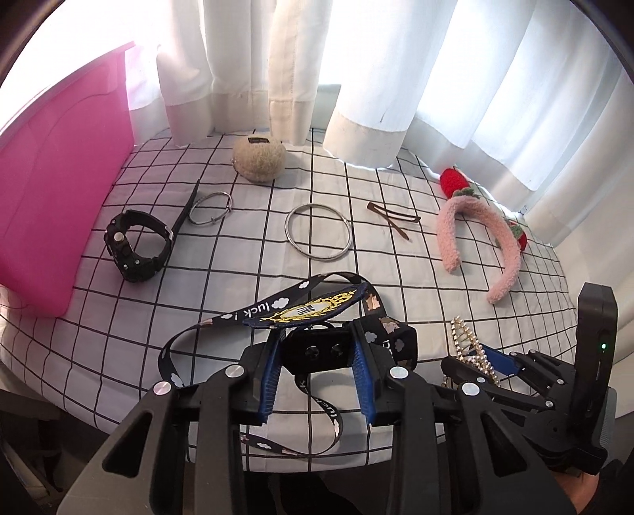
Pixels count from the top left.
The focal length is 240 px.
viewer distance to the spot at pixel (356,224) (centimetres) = 27.2
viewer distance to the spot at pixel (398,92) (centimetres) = 22.4
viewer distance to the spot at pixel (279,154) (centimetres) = 25.9
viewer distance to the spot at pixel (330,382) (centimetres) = 18.1
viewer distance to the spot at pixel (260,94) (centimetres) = 28.3
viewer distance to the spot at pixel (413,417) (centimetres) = 5.5
